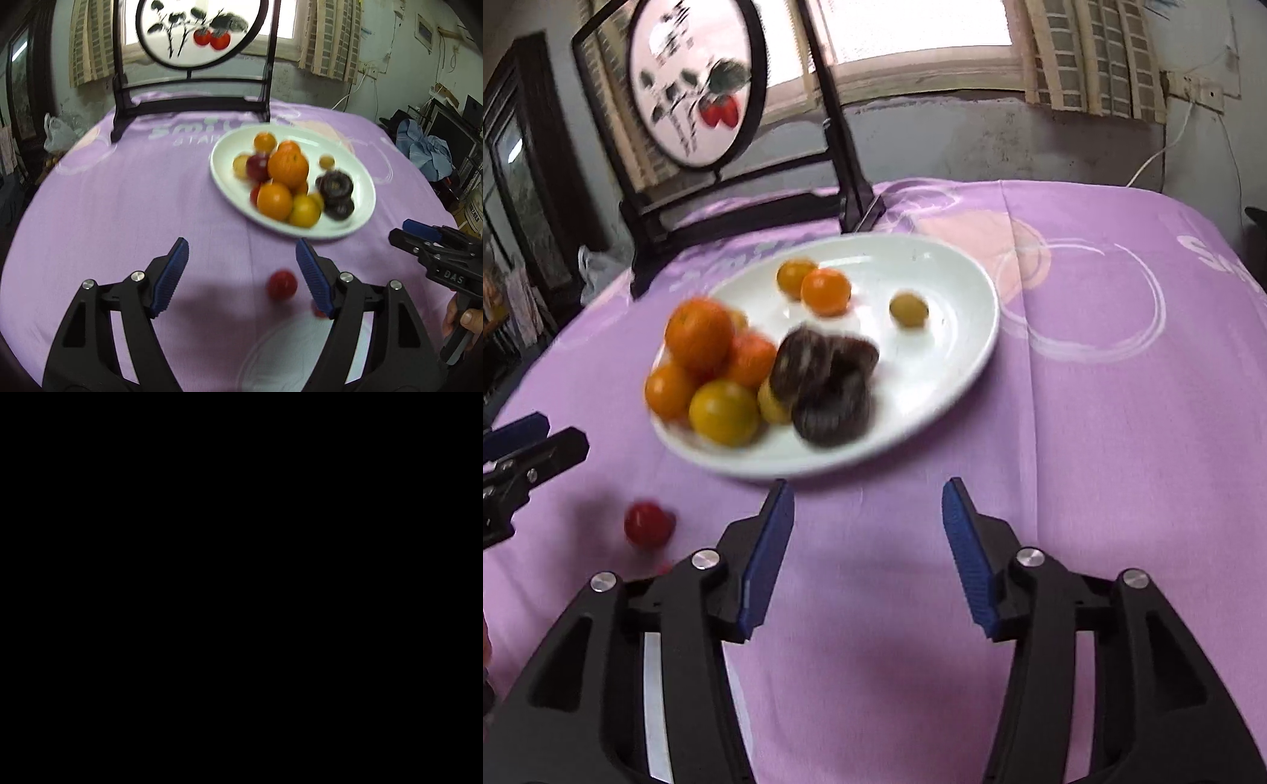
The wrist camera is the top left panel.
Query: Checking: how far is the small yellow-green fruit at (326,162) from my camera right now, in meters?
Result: The depth is 0.285 meters.
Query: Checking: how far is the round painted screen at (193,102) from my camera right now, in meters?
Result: The depth is 0.373 meters.
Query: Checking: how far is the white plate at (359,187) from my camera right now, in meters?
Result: The depth is 0.254 meters.
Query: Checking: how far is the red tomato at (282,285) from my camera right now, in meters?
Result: The depth is 0.143 meters.
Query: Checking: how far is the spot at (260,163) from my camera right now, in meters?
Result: The depth is 0.208 meters.
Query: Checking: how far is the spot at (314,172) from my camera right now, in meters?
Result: The depth is 0.289 meters.
